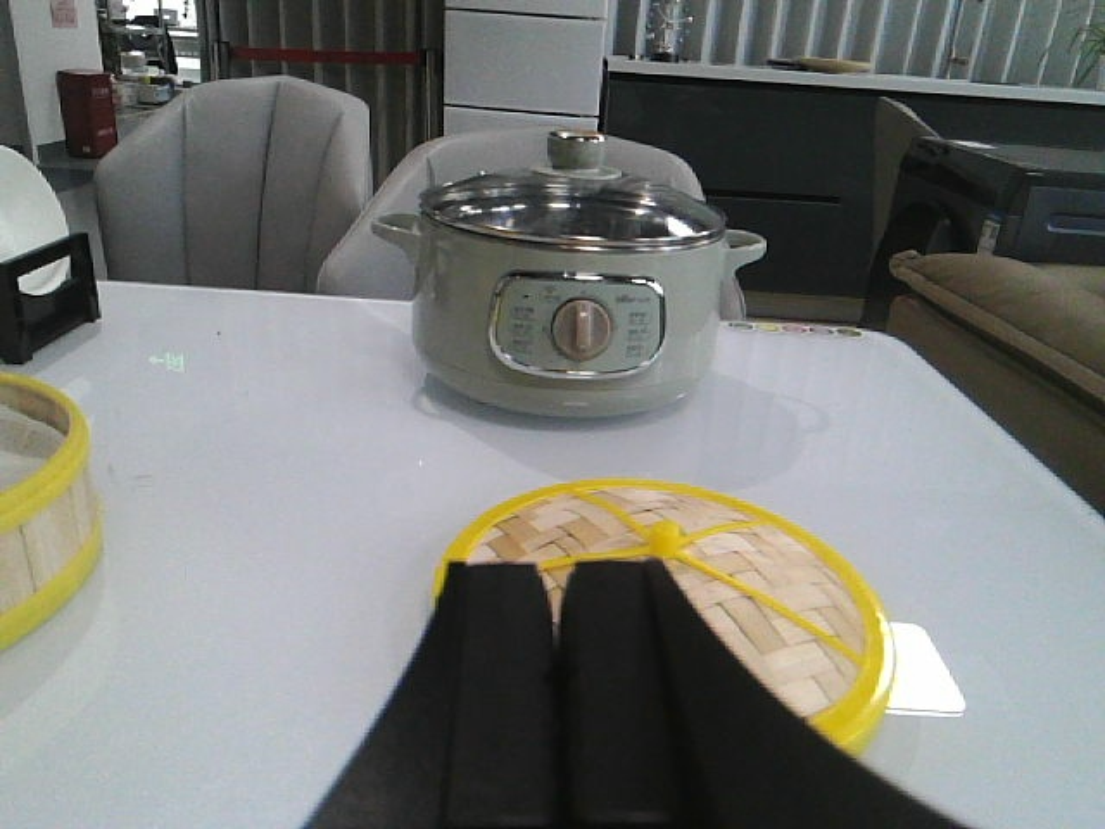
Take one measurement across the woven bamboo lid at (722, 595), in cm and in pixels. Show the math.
Real size ≈ 21.2 cm
Edge pixels: (497, 507), (891, 662)
Size in the image = √((891 - 497)² + (662 - 507)²) = 423 px
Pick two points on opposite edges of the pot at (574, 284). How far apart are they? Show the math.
Real size ≈ 25.3 cm
Edge pixels: (422, 195), (702, 372)
Size in the image = √((702 - 422)² + (372 - 195)²) = 331 px
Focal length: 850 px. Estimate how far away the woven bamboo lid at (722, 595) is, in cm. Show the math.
Distance = focal length × real size / size in the image = 850 × 21.2 / 423 = 42.6 cm
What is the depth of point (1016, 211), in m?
1.719
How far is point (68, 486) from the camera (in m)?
0.404
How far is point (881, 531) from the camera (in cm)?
52.4
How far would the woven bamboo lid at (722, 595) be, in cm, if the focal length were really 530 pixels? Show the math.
Distance = focal length × real size / size in the image = 530 × 21.2 / 423 = 26.6 cm
